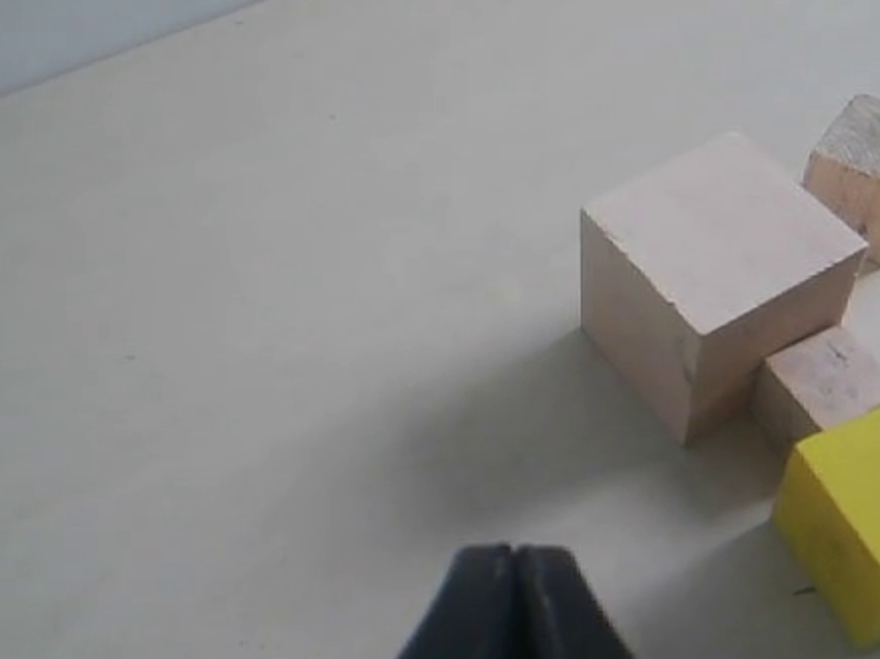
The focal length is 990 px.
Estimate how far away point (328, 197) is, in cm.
51.9
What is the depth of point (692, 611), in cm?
37.8
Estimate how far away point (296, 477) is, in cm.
42.2
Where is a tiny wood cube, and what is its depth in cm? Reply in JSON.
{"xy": [874, 169], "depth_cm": 44.0}
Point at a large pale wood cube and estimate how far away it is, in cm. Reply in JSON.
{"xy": [714, 262], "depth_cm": 37.3}
